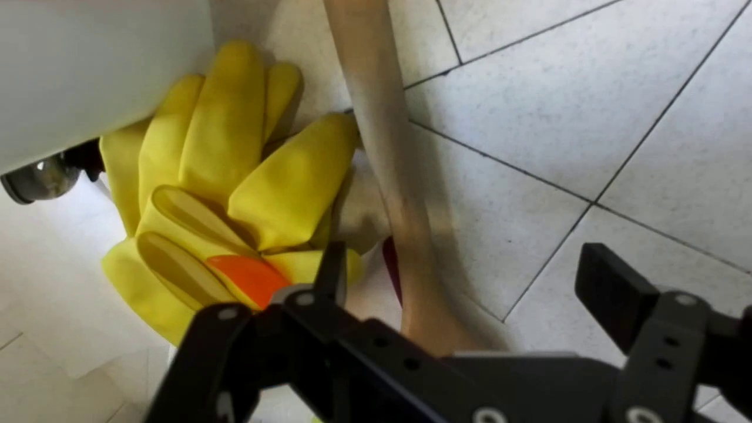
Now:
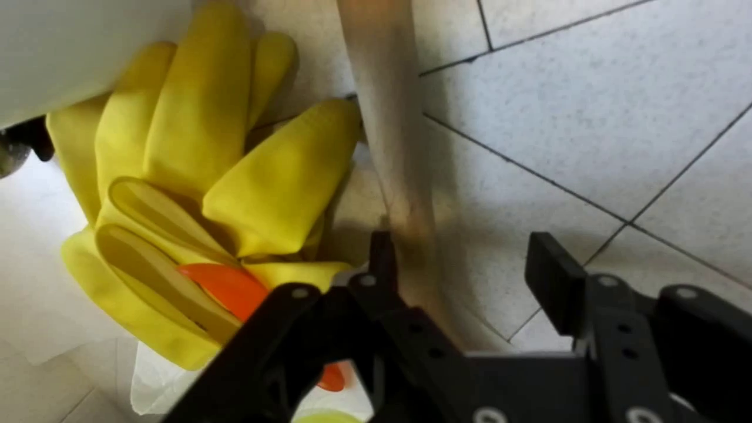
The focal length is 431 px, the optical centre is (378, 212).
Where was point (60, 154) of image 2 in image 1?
[109, 171]
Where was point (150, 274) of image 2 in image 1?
[182, 276]
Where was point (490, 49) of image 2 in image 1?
[460, 63]
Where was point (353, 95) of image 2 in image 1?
[350, 109]
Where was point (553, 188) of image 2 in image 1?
[525, 177]
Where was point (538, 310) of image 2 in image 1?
[526, 290]
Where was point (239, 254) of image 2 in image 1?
[260, 248]
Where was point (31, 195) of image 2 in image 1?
[74, 218]
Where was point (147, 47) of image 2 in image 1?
[180, 79]
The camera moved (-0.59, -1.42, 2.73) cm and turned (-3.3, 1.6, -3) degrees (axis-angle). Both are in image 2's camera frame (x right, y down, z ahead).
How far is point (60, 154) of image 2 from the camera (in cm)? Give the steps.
Match in image 1: (109, 171)
Lens distortion: small
With the camera's turn undone = (109, 171) rotated by (3.3, -1.6, 3) degrees = (93, 130)
Disparity in x = 93 - 60 = 33 px
Pixels from centre = 93 - 378 = -285 px
Depth = (focal length * move right - pixels from centre * move ahead) / disparity = (431 * (-0.59) - (-285) * 2.73) / 33 = (-254.29 - (-778.05)) / 33 = 523.76 / 33 = 15.9 cm
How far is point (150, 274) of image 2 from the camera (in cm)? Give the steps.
Match in image 1: (182, 276)
Lens distortion: small
With the camera's turn undone = (182, 276) rotated by (3.3, -1.6, 3) degrees = (166, 241)
Disparity in y = 241 - 274 = -33 px
Pixels from centre = 241 - 212 = 29 px
Depth = (focal length * move down - pixels from centre * move ahead) / disparity = (431 * (-1.42) - 29 * 2.73) / (-33) = (-612.02 - 79.17) / (-33) = -691.19 / (-33) = 20.9 cm
